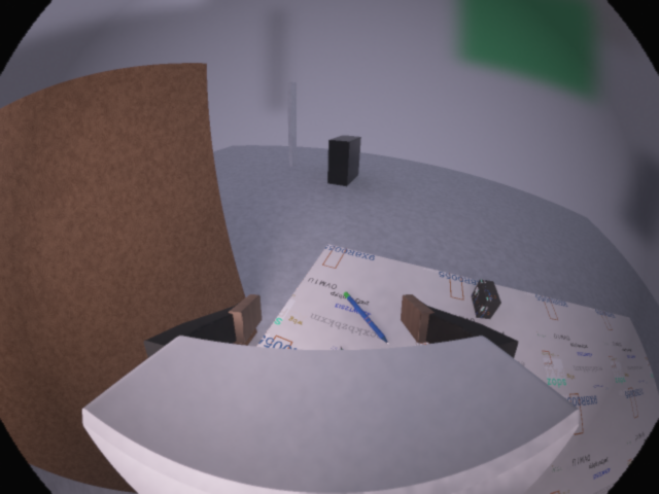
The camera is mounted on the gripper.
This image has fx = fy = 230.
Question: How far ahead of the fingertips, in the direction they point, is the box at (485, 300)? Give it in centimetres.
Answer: Approximately 18.2 cm

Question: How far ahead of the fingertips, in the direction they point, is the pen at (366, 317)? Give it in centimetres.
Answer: Approximately 20.2 cm

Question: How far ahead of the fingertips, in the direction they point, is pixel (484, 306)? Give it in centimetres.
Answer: Approximately 18.2 cm

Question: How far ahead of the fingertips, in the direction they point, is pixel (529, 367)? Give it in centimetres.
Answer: Approximately 8.7 cm

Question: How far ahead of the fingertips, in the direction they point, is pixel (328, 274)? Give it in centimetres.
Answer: Approximately 30.6 cm

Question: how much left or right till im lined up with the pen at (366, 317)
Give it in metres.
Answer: 0.058 m right

